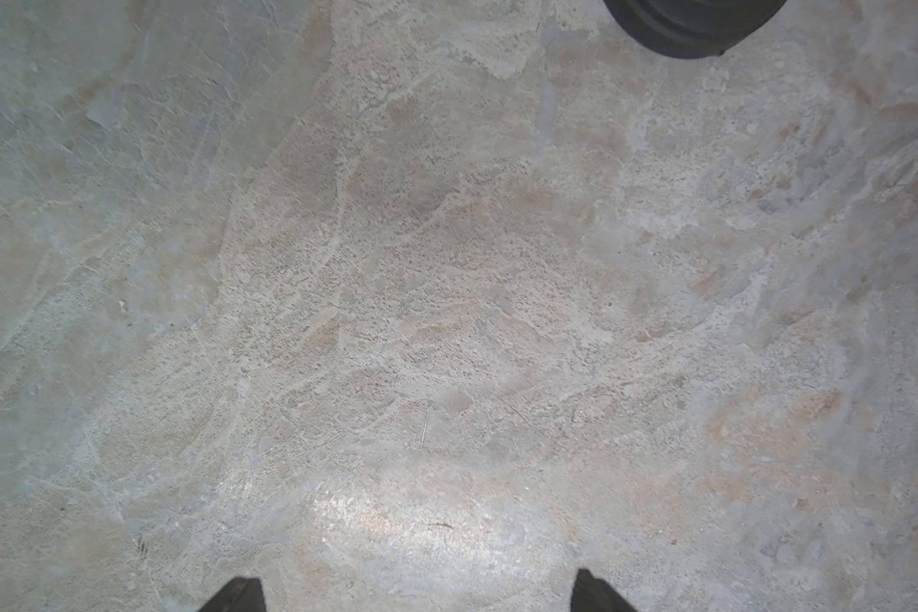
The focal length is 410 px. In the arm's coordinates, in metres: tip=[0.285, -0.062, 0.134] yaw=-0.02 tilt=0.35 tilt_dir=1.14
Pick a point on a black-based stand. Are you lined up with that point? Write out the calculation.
Black-based stand: pixel (697, 8)
Going straight down, the gripper lands at: (386, 426)
Error right in the image ≈ 0.140 m
Error up in the image ≈ 0.183 m
Image right, in the arm's axes = (cos(yaw), sin(yaw)) = (cos(-0.02), sin(-0.02)) = (1.000, -0.020)
Image up, in the arm's axes = (-sin(yaw), cos(yaw)) = (0.020, 1.000)
Move = error right · image right + error up · image up = 0.140 · (1.000, -0.020) + 0.183 · (0.020, 1.000) = (0.144, 0.180) m
Goal = tip + move = (0.285, -0.062) + (0.144, 0.180) = (0.429, 0.118) m
Distance to move = √(0.144² + 0.180²) = 0.231 m
Lined up (within 0.02 m)? 0.231 ≥ 0.02, so no
